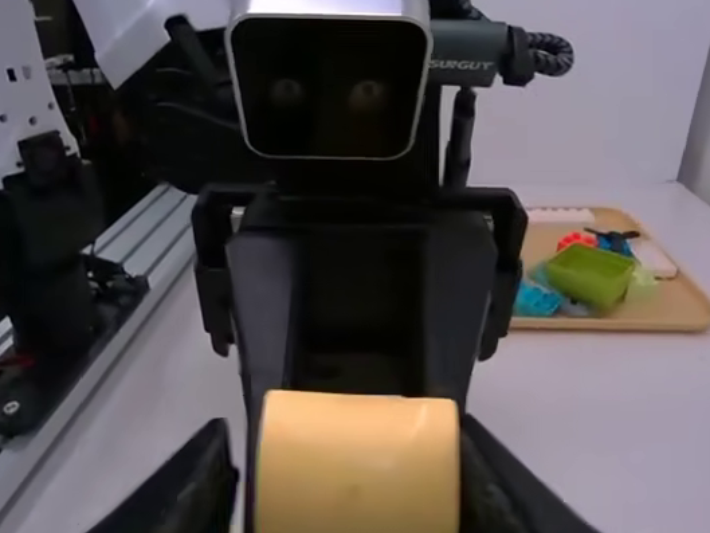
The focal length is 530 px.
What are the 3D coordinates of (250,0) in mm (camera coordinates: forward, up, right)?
(95, 49, -19)

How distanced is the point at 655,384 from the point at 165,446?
1.264 ft

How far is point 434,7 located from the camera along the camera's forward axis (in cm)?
10.9

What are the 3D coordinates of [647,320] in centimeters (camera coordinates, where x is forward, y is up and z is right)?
(49.1, -4.9, 26.9)

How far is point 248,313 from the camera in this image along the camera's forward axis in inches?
4.96

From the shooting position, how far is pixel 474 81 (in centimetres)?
11.8

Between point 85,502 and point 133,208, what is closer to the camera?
point 85,502

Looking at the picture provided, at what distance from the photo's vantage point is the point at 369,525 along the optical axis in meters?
0.084

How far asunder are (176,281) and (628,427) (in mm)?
466

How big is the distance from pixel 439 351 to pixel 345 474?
0.046 metres

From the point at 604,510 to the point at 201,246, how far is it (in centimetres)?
31.0

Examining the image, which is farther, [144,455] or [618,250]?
[618,250]

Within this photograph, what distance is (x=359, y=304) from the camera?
0.495ft

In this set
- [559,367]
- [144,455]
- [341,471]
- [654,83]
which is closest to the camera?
[341,471]

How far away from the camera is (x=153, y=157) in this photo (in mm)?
248

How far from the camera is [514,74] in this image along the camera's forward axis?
0.116 m

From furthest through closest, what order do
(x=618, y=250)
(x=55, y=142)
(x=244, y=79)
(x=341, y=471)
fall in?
(x=618, y=250), (x=55, y=142), (x=244, y=79), (x=341, y=471)

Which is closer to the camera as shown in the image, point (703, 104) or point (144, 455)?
point (144, 455)

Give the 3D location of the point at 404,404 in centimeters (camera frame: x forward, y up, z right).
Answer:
(8.9, -2.3, 0.8)

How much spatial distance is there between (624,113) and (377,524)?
81.7 centimetres

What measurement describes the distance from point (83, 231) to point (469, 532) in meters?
0.379

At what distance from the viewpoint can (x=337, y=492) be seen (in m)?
0.083

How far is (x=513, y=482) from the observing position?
0.225 ft
